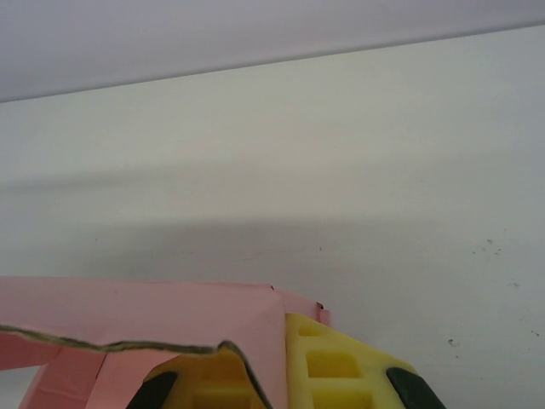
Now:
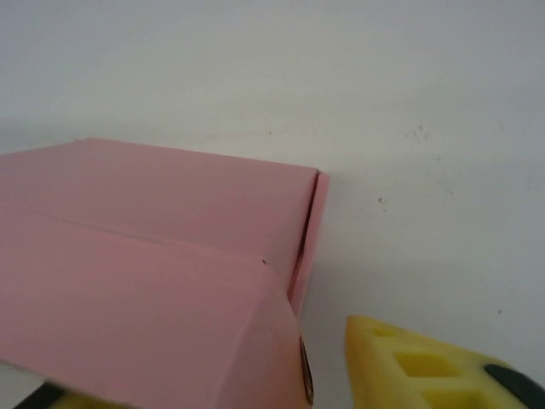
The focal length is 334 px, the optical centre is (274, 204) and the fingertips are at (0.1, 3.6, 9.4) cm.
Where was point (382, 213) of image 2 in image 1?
[456, 360]
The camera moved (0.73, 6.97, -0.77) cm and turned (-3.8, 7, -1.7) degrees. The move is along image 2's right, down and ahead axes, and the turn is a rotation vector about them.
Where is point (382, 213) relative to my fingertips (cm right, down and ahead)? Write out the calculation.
Match in image 1: (456, 360)
Lens distortion: small
Corrected for the turn = (456, 360) rotated by (3.8, -7, 1.7) degrees = (398, 331)
Parallax in y = 331 - 213 = 118 px
Pixels from centre = 331 - 204 = 127 px
Depth = (focal length × move down - pixels from centre × move ahead) / parallax = (334 × 6.97 - 127 × (-0.77)) / 118 = (2327.98 - (-97.79)) / 118 = 2425.77 / 118 = 20.6 cm
Right of the camera = (x - centre x) × depth / focal length = (382 - 274) × 20.6 / 334 = 6.7 cm
Down from the camera = (y - centre y) × depth / focal length = (213 - 204) × 20.6 / 334 = 0.6 cm
From the fingertips = (right, down, depth) - fingertips = (6.7, 0.6, 20.6) - (0.1, 3.6, 9.4) = (6.6, -3.0, 11.2) cm
Would closing now pinch that exact spot? no
